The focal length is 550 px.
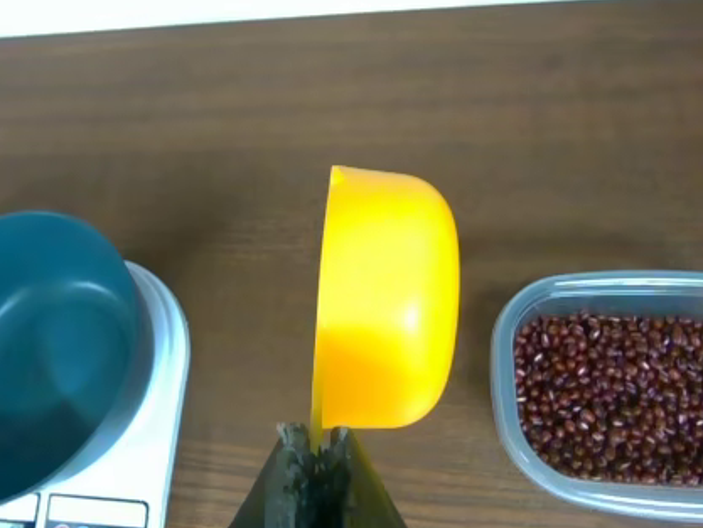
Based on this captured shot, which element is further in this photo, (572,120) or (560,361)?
(572,120)

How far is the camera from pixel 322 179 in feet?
1.425

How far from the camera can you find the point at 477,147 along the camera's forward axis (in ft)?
1.416

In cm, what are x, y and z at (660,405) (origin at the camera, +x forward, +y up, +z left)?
(30.4, -7.7, -16.7)

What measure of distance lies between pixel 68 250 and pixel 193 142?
0.521ft

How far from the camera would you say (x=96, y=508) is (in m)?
0.331

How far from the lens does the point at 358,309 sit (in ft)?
0.323

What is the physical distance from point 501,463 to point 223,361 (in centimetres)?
19.4

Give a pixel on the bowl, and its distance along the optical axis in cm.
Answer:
(4, 355), 35.8 cm

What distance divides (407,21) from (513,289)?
268mm

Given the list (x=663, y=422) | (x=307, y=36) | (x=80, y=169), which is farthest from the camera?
(x=307, y=36)

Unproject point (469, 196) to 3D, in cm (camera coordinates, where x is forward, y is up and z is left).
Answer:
(41.5, 5.1, -8.8)

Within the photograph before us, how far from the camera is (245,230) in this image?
0.423 m

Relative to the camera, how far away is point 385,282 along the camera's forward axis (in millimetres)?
99

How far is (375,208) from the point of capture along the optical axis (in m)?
0.105

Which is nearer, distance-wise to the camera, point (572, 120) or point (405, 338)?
point (405, 338)

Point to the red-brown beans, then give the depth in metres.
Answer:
(651, 397), 0.306 metres

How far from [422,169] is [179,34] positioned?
0.282 meters

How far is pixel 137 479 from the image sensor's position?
0.334 meters

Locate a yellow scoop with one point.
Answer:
(380, 294)
